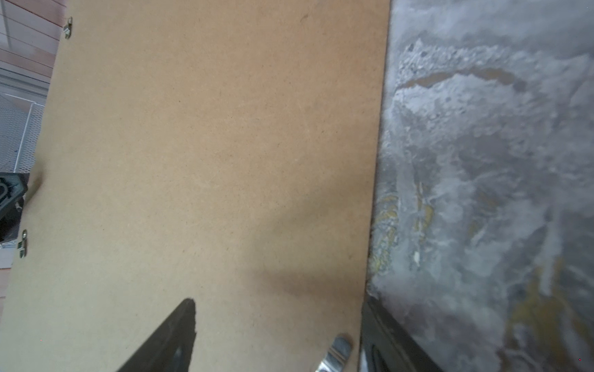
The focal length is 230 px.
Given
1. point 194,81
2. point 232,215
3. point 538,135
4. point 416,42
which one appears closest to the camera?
point 538,135

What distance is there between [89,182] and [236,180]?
173 millimetres

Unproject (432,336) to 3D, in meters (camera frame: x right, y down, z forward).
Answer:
(0.046, 0.049, 0.086)

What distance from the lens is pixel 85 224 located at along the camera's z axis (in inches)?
7.64

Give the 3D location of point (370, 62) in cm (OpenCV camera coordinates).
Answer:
(3.4, -5.4, 10.9)

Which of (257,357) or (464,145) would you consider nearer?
(464,145)

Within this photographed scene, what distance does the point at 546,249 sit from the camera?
72 millimetres

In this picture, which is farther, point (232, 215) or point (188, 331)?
point (232, 215)

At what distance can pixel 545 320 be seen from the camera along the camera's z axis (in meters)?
0.070

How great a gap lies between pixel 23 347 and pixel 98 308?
149mm

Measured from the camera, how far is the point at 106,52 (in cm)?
20.9

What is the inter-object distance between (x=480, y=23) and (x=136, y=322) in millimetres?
236

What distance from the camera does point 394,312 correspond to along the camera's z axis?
0.094 m

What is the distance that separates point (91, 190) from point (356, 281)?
0.235m

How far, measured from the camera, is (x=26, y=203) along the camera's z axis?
285 millimetres

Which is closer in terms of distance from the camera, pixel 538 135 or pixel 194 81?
pixel 538 135

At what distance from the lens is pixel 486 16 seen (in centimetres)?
8.7

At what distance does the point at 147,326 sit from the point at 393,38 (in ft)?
0.696

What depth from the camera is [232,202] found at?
5.10 inches

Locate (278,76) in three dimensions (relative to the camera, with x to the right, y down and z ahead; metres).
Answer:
(-0.011, -0.057, 0.125)

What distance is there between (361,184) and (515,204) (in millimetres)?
48

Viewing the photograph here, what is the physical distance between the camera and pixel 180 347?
7.7 centimetres

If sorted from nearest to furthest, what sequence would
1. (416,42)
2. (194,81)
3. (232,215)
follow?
(416,42) → (232,215) → (194,81)
